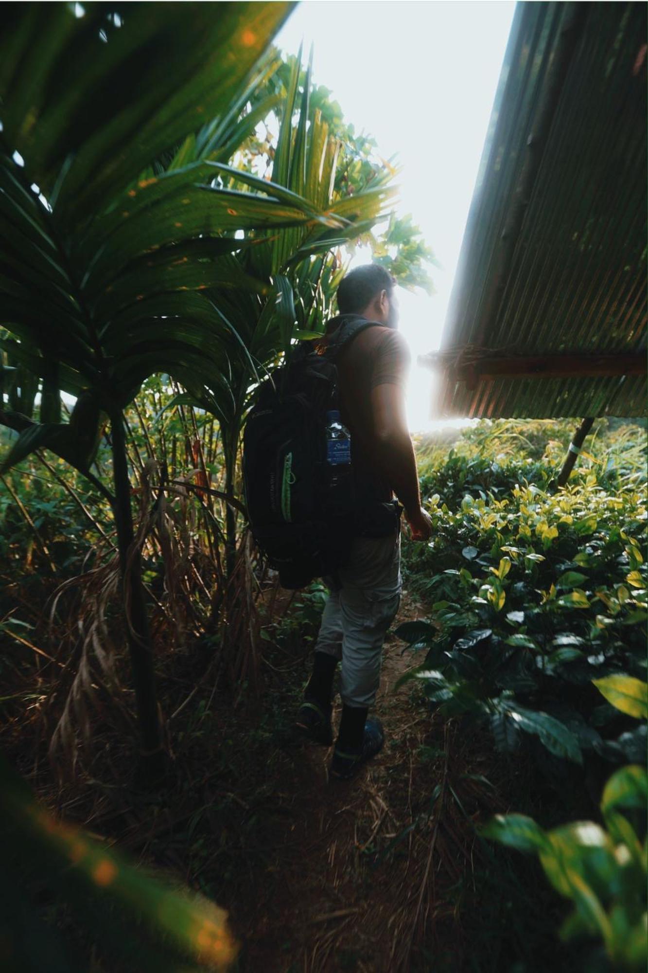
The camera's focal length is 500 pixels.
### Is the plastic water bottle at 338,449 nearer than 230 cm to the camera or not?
yes

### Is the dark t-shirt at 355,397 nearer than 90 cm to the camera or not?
no

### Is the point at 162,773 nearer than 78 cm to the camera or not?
no

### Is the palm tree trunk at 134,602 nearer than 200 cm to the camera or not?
yes

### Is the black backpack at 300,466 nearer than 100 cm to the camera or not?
no

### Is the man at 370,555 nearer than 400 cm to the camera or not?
yes

